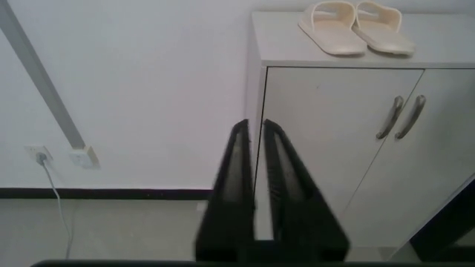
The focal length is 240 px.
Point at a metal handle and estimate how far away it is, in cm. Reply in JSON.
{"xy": [401, 133], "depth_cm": 40.5}
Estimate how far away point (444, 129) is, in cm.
42.2
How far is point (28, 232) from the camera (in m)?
0.814
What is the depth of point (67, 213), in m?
0.860
